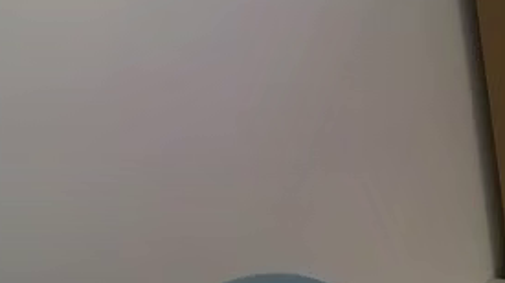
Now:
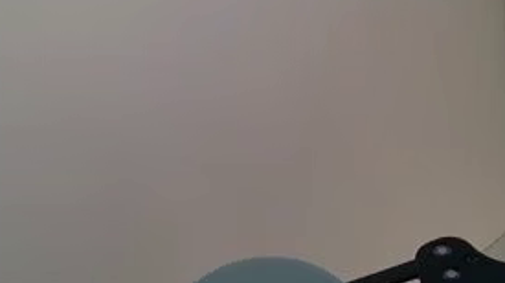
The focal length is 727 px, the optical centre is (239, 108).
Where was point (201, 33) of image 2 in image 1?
[175, 117]
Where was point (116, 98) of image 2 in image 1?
[93, 181]
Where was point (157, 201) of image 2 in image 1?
[131, 279]
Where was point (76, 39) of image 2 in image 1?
[56, 126]
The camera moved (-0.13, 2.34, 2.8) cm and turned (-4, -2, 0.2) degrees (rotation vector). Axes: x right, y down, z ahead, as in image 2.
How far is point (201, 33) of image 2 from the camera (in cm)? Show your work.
In image 1: (175, 117)
Lens distortion: small
Without the rotation = (175, 117) rotated by (4, 2, -0.2) degrees = (200, 66)
Shift in y = 66 - 33 = 33 px
Pixels from centre = 66 - 108 = -42 px
Depth = (focal length * move down - pixels from centre * move ahead) / shift = (727 * 2.34 - (-42) * 2.8) / 33 = (1701.18 - (-117.6)) / 33 = 1818.78 / 33 = 55.1 cm
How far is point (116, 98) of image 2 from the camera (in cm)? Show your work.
In image 1: (93, 181)
Lens distortion: small
Without the rotation = (93, 181) rotated by (4, 2, -0.2) degrees = (120, 130)
Shift in y = 130 - 98 = 32 px
Pixels from centre = 130 - 108 = 22 px
Depth = (focal length * move down - pixels from centre * move ahead) / shift = (727 * 2.34 - 22 * 2.8) / 32 = (1701.18 - 61.6) / 32 = 1639.58 / 32 = 51.2 cm
